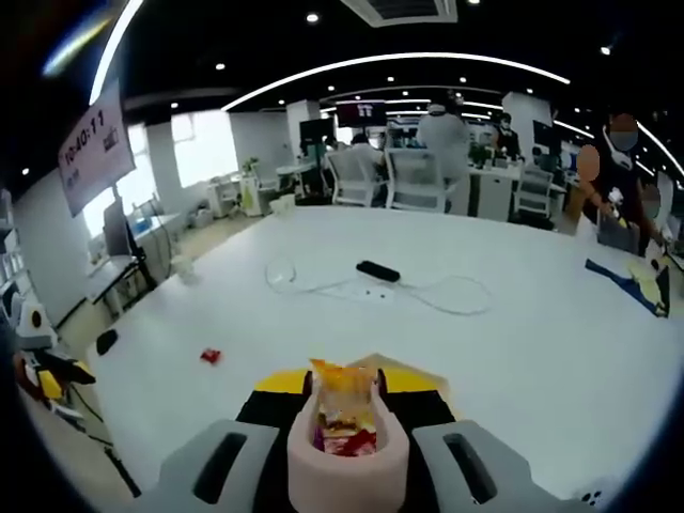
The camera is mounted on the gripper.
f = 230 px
(1) If you stretched a string from the surface at 366,198 straight to the surface at 332,212, how long would it be? (Unit: meters) Just the number.
Solution: 1.062
(2) How much distance separates the camera from the surface at 275,90? (Unit: meters) Just the number.
Solution: 4.095
(3) Camera-to-surface at 366,198 range? (Unit: meters) Just the number.
Solution: 1.988
(4) Tell me the distance between the camera and the surface at 332,212. (Unit: meters) Just the number.
Solution: 1.019
(5) Is the surface at 230,308 more remote from the camera than the surface at 502,172?
Solution: no
